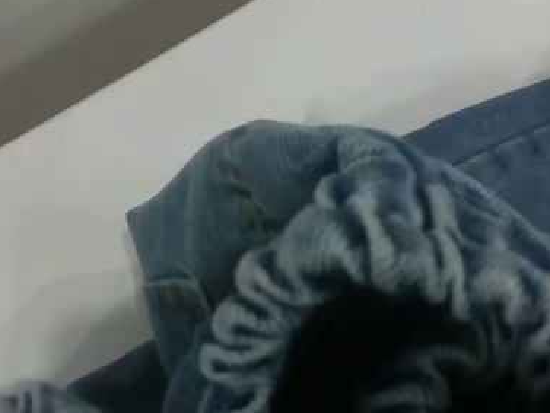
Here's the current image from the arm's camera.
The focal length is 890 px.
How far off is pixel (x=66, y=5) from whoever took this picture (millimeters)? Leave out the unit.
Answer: 371
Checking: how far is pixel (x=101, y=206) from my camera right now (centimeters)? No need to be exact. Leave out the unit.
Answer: 34
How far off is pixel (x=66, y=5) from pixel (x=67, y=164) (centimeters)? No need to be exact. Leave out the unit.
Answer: 7
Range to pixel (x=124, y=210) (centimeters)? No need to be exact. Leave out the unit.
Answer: 34
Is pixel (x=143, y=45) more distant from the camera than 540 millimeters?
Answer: Nope.
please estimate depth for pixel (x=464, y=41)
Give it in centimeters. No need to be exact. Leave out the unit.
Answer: 38
